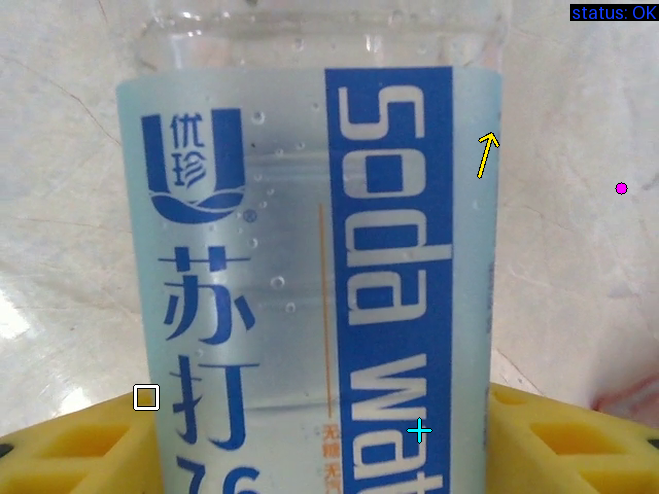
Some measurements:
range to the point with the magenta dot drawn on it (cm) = 14
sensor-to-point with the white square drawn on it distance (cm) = 8
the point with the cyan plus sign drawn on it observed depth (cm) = 5
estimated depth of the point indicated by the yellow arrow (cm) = 5
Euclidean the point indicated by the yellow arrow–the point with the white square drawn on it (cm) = 8
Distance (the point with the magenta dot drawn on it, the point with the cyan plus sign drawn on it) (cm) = 13
